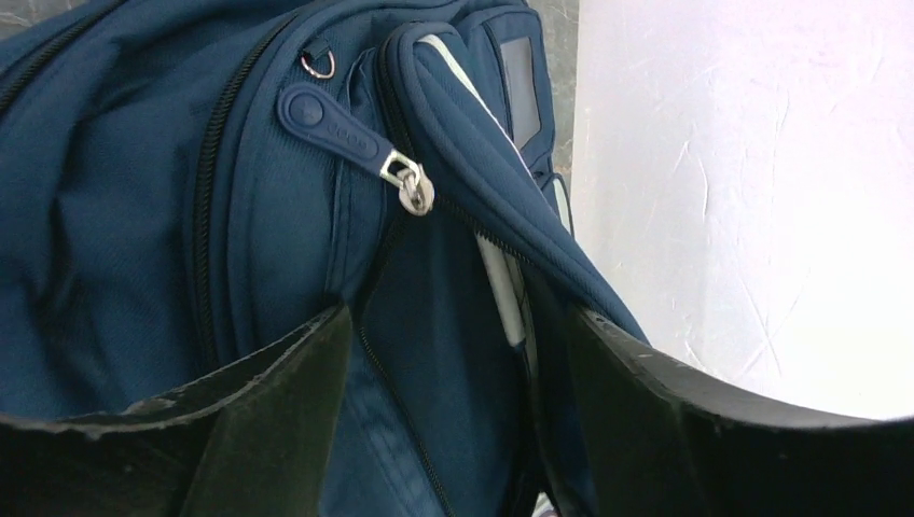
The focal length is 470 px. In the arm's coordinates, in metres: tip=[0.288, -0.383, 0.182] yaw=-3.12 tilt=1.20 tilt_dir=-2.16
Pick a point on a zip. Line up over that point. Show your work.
Zip: pixel (65, 38)
Spot straight below the gripper: (413, 314)
Offset right in the image ≈ -0.082 m
Offset up in the image ≈ 0.075 m
Image right, in the arm's axes = (cos(yaw), sin(yaw)) = (cos(-3.12), sin(-3.12)) = (-1.000, -0.022)
Image up, in the arm's axes = (-sin(yaw), cos(yaw)) = (0.022, -1.000)
Move = offset right × image right + offset up × image up = -0.082 × (-1.000, -0.022) + 0.075 × (0.022, -1.000) = (0.084, -0.073) m
Target = tip + move = (0.288, -0.383) + (0.084, -0.073) = (0.372, -0.456) m
Length of the move = √(0.084² + (-0.073)²) = 0.111 m
Already lined up (within 0.02 m)? 0.111 ≥ 0.02, so no
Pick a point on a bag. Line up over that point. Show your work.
Bag: pixel (226, 210)
Spot straight below the gripper: (413, 314)
Offset right in the image ≈ -0.057 m
Offset up in the image ≈ 0.032 m
Image right, in the arm's axes = (cos(yaw), sin(yaw)) = (cos(-3.12), sin(-3.12)) = (-1.000, -0.022)
Image up, in the arm's axes = (-sin(yaw), cos(yaw)) = (0.022, -1.000)
Move = offset right × image right + offset up × image up = -0.057 × (-1.000, -0.022) + 0.032 × (0.022, -1.000) = (0.058, -0.031) m
Target = tip + move = (0.288, -0.383) + (0.058, -0.031) = (0.346, -0.414) m
Length of the move = √(0.058² + (-0.031)²) = 0.066 m
Already lined up (within 0.02 m)? 0.066 ≥ 0.02, so no
